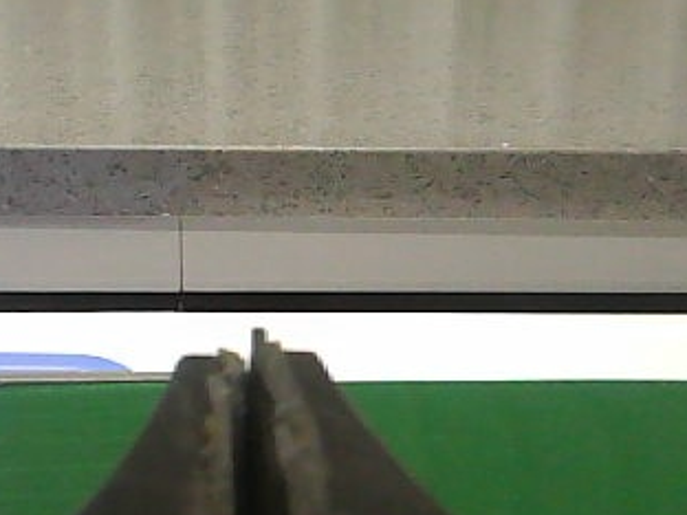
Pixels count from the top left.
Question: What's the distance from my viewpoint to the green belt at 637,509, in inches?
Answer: 13.5 inches

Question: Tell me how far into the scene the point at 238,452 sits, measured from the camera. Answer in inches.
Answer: 4.4 inches

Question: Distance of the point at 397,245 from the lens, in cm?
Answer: 59.1 centimetres

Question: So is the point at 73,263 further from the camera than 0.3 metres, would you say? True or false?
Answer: true

